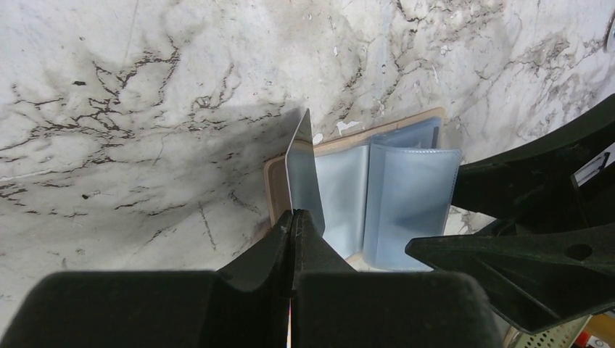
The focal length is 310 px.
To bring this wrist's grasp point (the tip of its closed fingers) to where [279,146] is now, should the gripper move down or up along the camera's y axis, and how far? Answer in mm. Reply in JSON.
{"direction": "up", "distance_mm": 36}

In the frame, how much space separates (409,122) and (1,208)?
0.724 feet

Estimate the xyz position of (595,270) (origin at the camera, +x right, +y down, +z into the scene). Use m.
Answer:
(0.133, 0.043, 0.145)

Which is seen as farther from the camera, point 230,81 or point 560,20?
point 560,20

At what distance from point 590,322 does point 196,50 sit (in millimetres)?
1350

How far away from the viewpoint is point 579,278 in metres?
0.15

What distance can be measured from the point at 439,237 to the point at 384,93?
95 millimetres

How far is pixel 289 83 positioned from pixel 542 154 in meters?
0.15

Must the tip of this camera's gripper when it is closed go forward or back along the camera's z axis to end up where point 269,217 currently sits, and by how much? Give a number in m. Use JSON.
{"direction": "forward", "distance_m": 0.036}

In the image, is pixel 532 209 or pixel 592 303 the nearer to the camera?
pixel 592 303

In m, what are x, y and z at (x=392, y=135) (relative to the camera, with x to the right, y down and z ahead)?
(0.055, -0.028, 0.210)

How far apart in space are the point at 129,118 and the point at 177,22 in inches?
1.67

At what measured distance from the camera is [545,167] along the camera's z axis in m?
0.19

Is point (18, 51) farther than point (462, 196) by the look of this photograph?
No

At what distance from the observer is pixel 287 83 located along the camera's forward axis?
160mm

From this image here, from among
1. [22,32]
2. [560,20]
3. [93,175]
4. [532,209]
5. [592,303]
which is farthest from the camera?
[560,20]

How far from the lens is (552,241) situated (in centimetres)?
14.7

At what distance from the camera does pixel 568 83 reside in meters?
0.38

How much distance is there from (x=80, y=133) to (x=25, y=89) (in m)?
0.02

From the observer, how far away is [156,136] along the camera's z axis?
13.3 cm

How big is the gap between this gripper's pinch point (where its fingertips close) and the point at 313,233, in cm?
4.0

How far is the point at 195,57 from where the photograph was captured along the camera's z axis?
0.428ft

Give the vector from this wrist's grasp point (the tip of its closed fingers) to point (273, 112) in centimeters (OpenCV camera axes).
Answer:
(-1.2, -5.2, 1.2)

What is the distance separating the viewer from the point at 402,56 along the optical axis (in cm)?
20.0

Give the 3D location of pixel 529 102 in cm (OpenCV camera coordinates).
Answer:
(23.7, -8.2, 33.5)

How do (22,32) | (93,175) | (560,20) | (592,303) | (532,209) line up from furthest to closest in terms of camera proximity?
(560,20)
(532,209)
(592,303)
(93,175)
(22,32)

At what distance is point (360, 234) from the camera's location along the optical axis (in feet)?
0.78
